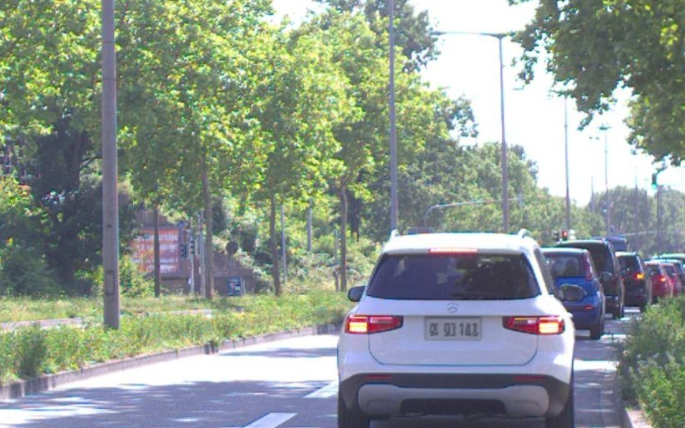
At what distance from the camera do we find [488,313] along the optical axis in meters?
21.2

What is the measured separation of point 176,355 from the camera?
37.6 m

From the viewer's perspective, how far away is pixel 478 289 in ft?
70.0

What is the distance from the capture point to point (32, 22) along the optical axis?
64.0 m

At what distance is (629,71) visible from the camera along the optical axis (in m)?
61.5

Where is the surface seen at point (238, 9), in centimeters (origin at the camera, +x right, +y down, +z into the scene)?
(-287, -561, 7914)

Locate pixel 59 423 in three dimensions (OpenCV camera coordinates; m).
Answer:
(-2.48, 1.82, 24.99)

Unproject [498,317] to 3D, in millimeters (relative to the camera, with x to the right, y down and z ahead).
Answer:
(1148, 759, 21238)

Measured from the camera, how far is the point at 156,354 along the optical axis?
3664 centimetres

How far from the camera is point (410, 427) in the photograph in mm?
21199

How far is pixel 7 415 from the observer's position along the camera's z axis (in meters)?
26.0

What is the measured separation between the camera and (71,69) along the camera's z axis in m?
70.1
